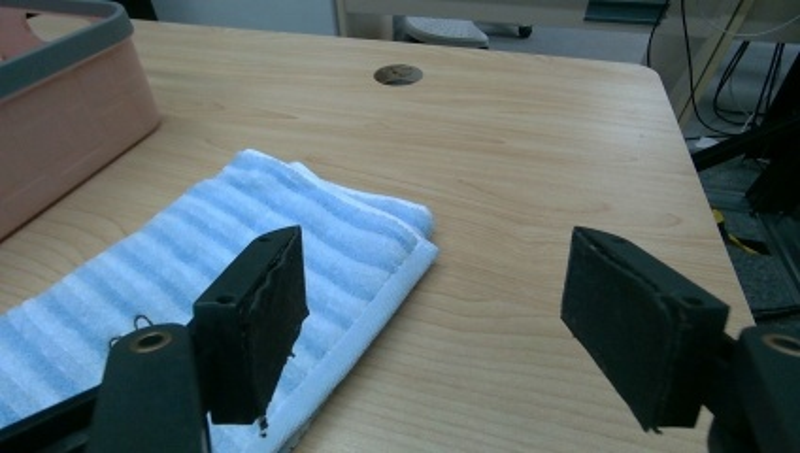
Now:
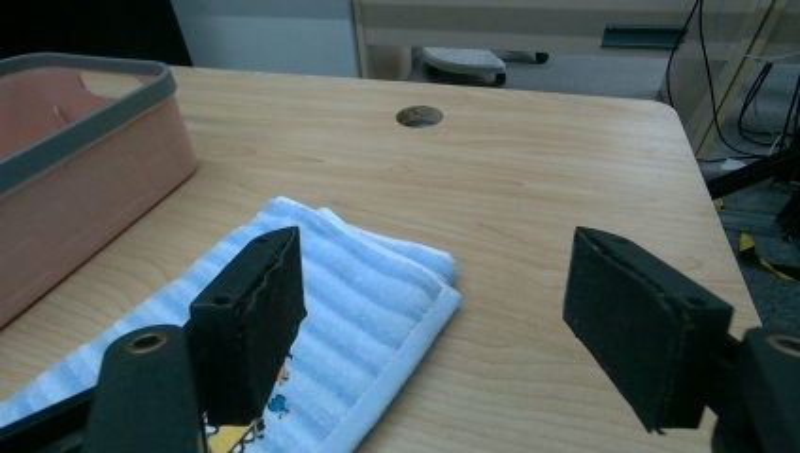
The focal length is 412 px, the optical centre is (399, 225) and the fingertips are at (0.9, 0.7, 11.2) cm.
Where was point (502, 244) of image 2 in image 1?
[481, 200]
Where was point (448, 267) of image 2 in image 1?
[424, 220]
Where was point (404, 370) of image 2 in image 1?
[377, 323]
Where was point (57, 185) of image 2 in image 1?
out of view
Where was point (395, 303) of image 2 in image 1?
[368, 255]
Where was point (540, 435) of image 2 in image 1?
[517, 386]
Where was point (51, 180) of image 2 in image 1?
out of view
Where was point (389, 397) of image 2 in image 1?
[360, 350]
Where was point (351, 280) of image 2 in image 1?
[323, 233]
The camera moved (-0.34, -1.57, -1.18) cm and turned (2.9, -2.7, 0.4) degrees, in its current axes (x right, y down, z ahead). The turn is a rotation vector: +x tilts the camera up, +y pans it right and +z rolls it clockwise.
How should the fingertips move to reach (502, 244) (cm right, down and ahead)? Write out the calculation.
Same point in image 1: (481, 200)
Lens distortion: small
With the camera's turn undone = (481, 200) rotated by (-2.9, 2.7, -0.4) degrees = (501, 220)
Parallax in y = 220 - 244 = -24 px
Pixels from centre = 220 - 225 = -5 px
Depth = (focal length * move down - pixels from centre * move ahead) / parallax = (412 * (-1.57) - (-5) * (-1.18)) / (-24) = (-646.84 - 5.9) / (-24) = -652.74 / (-24) = 27.2 cm
Right of the camera = (x - centre x) * depth / focal length = (502 - 399) * 27.2 / 412 = 6.8 cm
Down from the camera = (y - centre y) * depth / focal length = (244 - 225) * 27.2 / 412 = 1.3 cm
From the fingertips = (right, down, depth) - fingertips = (6.8, 1.3, 27.2) - (0.9, 0.7, 11.2) = (5.9, 0.6, 16.0) cm
Would closing now pinch that exact spot? no
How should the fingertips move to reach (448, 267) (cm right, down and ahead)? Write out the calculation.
Same point in image 1: (424, 220)
Lens distortion: small
With the camera's turn undone = (424, 220) rotated by (-2.9, 2.7, -0.4) degrees = (444, 241)
Parallax in y = 241 - 267 = -26 px
Pixels from centre = 241 - 225 = 16 px
Depth = (focal length * move down - pixels from centre * move ahead) / parallax = (412 * (-1.57) - 16 * (-1.18)) / (-26) = (-646.84 - (-18.88)) / (-26) = -627.96 / (-26) = 24.2 cm
Right of the camera = (x - centre x) * depth / focal length = (448 - 399) * 24.2 / 412 = 2.9 cm
Down from the camera = (y - centre y) * depth / focal length = (267 - 225) * 24.2 / 412 = 2.5 cm
From the fingertips = (right, down, depth) - fingertips = (2.9, 2.5, 24.2) - (0.9, 0.7, 11.2) = (2.0, 1.8, 13.0) cm
Would closing now pinch that exact spot? no
